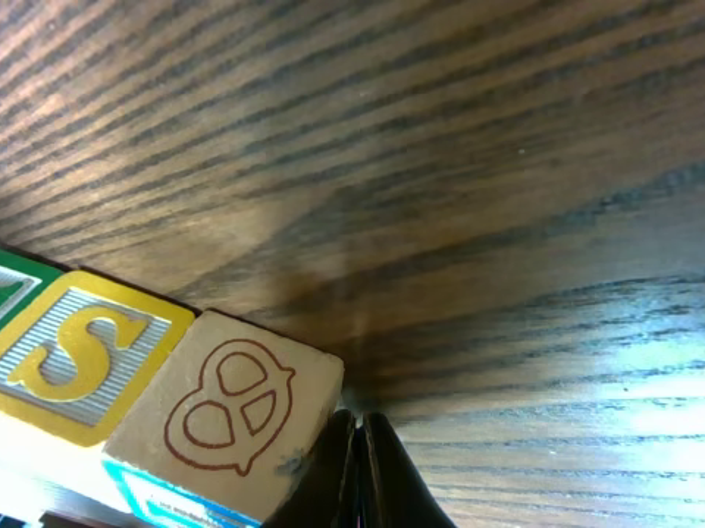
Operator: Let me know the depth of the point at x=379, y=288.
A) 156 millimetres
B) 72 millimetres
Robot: B) 72 millimetres
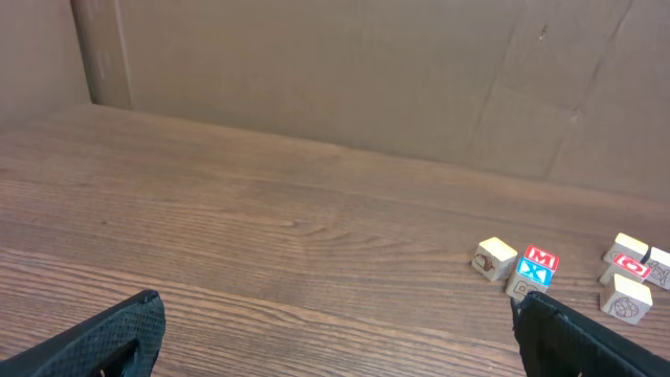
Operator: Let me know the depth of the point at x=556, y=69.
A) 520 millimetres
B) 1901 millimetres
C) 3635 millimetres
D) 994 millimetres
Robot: A) 520 millimetres
